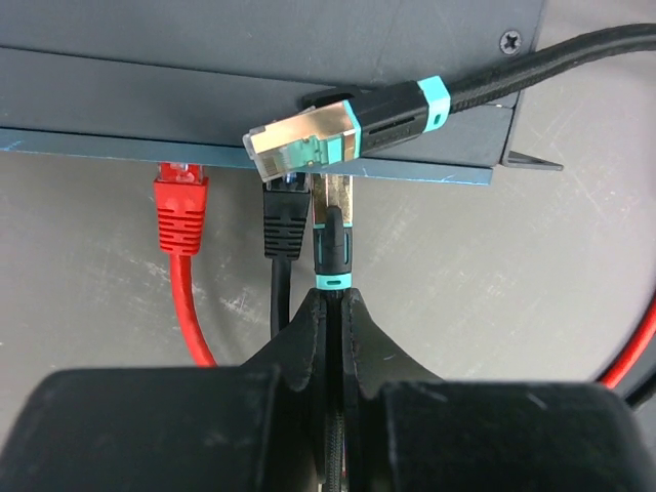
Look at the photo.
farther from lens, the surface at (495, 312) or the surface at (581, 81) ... the surface at (495, 312)
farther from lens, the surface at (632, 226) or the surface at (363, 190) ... the surface at (632, 226)
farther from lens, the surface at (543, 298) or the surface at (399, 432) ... the surface at (543, 298)
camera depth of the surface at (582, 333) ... 0.199 m
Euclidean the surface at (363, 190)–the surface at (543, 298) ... 0.104 m
